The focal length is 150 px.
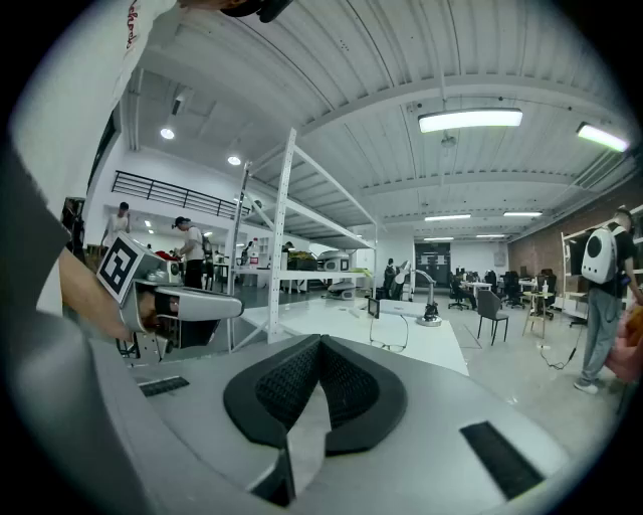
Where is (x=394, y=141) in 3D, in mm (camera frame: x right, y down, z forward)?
(1041, -1672, 1753)

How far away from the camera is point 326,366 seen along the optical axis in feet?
0.31

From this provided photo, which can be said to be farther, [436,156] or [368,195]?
[368,195]

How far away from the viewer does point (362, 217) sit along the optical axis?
85.42 inches

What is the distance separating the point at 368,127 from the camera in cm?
159.1

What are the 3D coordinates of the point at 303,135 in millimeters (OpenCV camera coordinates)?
(-229, -1526, 1592)

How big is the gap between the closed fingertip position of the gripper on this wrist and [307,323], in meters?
0.72

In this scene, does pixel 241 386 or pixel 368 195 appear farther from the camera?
pixel 368 195

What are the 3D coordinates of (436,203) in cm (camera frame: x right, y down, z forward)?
(293.1, -137.1, 323.0)

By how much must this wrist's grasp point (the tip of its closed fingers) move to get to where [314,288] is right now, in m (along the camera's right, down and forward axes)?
(-0.228, 0.957, 4.749)

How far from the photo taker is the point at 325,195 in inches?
62.27

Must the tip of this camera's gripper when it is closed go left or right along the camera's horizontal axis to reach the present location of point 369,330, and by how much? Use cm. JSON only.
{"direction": "right", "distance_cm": 23.7}

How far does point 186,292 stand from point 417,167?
3227 millimetres

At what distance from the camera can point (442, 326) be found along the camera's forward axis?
64.9cm

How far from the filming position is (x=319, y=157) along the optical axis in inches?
89.87

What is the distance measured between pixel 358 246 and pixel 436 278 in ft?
13.91

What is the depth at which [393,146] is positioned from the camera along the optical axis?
1.86 meters

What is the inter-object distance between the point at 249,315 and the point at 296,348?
115.4 cm

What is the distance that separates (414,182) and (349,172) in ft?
4.28

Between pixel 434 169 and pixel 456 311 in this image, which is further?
pixel 456 311

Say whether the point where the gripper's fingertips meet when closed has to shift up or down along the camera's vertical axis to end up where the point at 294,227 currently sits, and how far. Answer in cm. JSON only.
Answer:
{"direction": "up", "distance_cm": 33.8}

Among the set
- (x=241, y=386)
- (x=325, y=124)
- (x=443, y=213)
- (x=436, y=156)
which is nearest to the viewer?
(x=241, y=386)

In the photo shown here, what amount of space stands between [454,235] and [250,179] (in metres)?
5.88

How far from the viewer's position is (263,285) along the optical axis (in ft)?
15.73

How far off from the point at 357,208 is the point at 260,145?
2.25 metres

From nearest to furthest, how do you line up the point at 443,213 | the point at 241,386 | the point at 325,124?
the point at 241,386
the point at 325,124
the point at 443,213

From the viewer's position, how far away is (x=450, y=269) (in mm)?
4221
